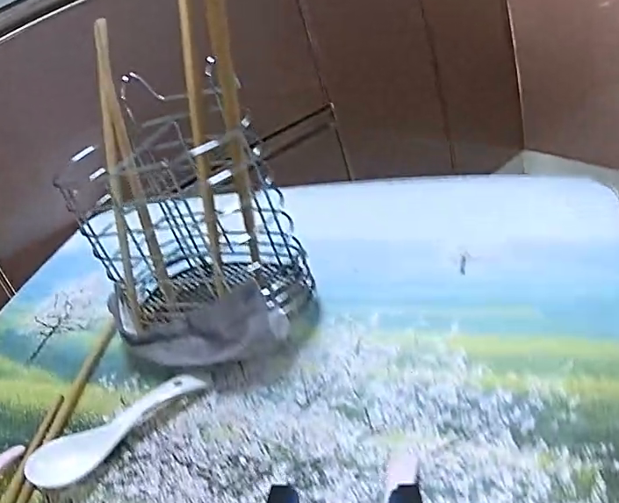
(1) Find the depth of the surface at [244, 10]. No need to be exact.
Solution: 73 centimetres
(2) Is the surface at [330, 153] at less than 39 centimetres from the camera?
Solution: No
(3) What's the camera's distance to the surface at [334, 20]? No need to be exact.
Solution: 84 centimetres
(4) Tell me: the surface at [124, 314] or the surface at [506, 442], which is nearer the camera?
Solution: The surface at [506, 442]
